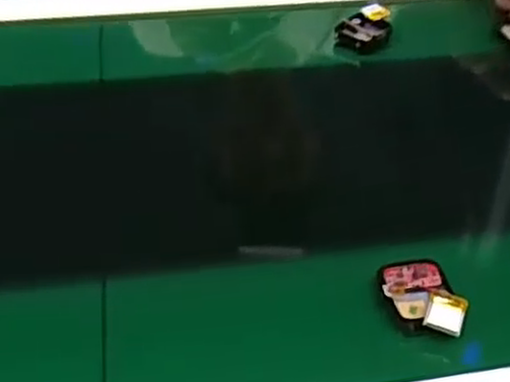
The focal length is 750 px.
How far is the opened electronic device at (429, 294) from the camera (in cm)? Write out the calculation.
Edge pixels: (397, 262), (457, 337)
Actual span ≈ 5.2 cm
Apparent span = √((457 - 397)² + (337 - 262)²) = 96 px
Distance from the camera = focal length × actual span / apparent span = 750 × 5.2 / 96 = 40.6 cm
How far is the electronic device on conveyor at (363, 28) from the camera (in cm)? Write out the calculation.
Edge pixels: (334, 28), (392, 28)
Actual span ≈ 4.8 cm
Apparent span = 392 - 334 = 58 px
Distance from the camera = focal length × actual span / apparent span = 750 × 4.8 / 58 = 62.1 cm
